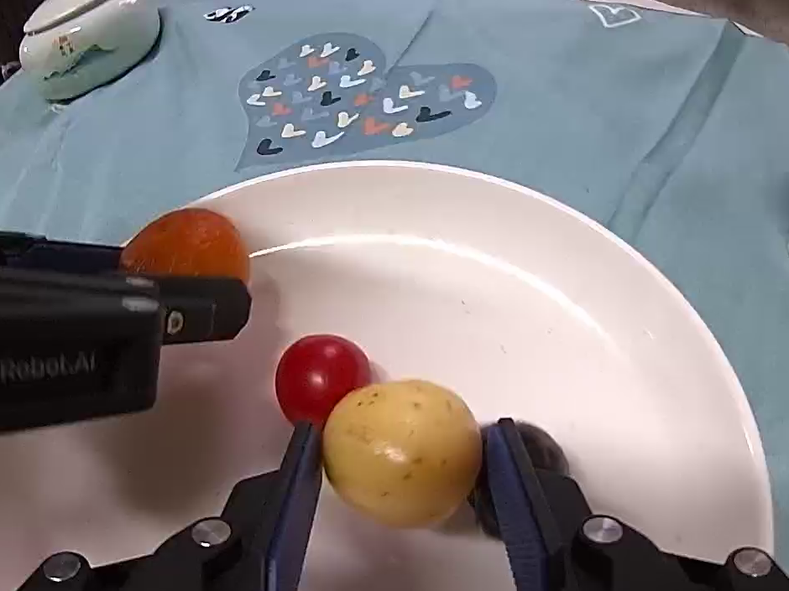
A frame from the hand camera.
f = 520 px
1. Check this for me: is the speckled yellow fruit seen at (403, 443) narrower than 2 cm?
nope
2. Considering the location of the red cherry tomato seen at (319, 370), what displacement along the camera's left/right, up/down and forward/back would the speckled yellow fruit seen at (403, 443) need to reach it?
2.5 cm to the left; 0.9 cm up; 4.6 cm forward
